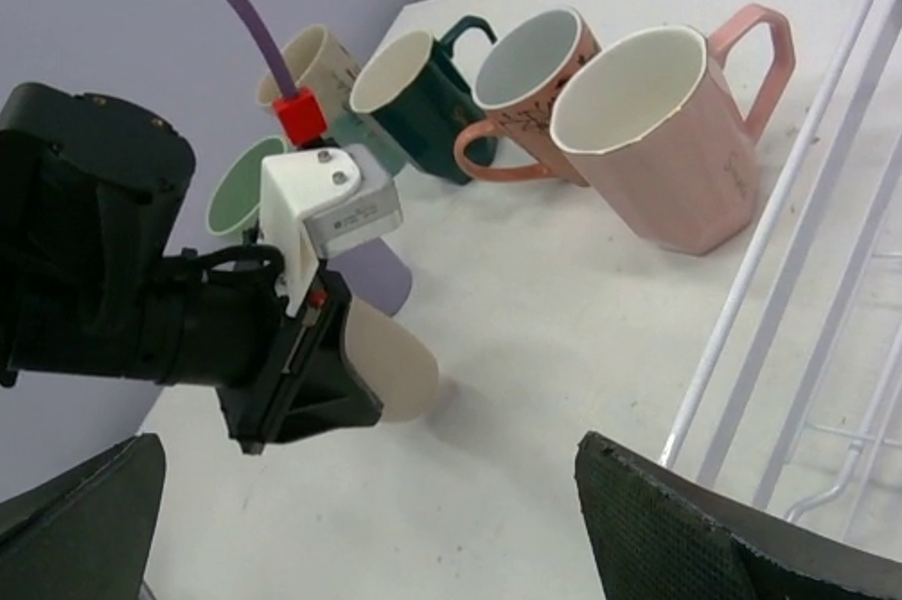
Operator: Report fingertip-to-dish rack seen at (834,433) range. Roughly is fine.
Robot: The Euclidean distance from the gripper fingertips to the dish rack is 27 centimetres.
